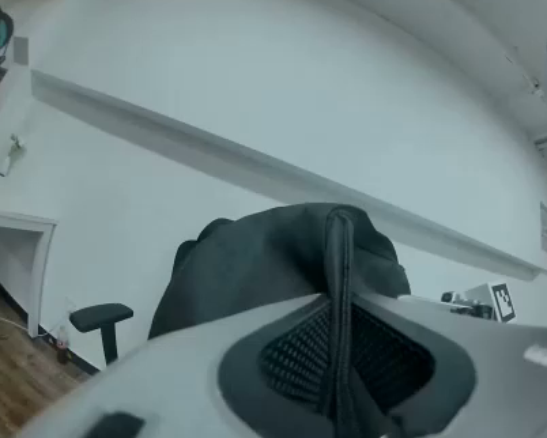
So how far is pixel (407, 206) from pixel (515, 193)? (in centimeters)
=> Roughly 141.1 centimeters in a straight line.
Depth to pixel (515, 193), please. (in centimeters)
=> Roughly 103.2 centimeters from the viewpoint.
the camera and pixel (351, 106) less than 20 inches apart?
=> no
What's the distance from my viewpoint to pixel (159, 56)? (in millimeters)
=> Looks like 952 millimeters.
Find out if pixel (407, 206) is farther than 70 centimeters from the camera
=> yes
